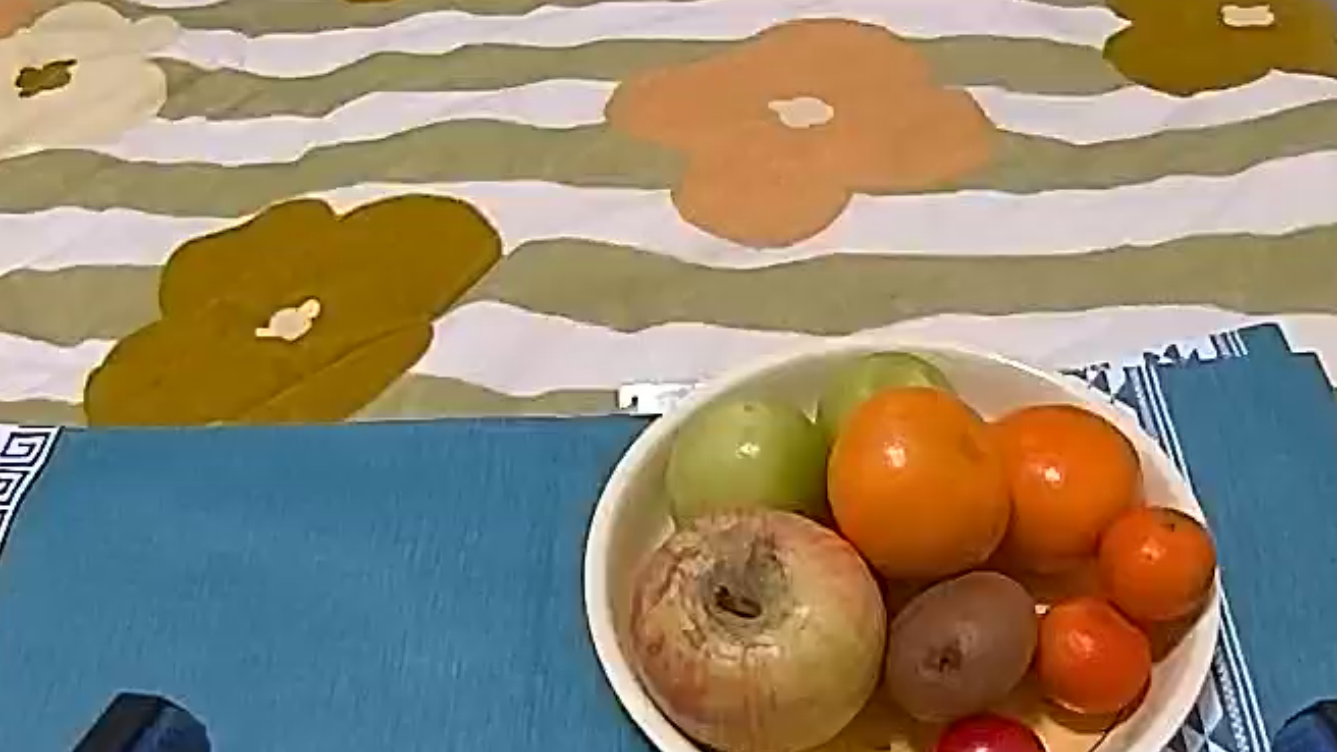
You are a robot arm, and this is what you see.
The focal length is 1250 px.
The physical width of the kiwi comes out to 4.4 centimetres.
A grasp on the big orange @ (914, 461) requires a jaw opening of about 5.2 centimetres.
Straight-line distance, the big orange @ (914, 461) to the kiwi @ (958, 645): 5.5 centimetres.
The large blotchy apple @ (755, 618) has a depth from the camera of 33.6 centimetres.
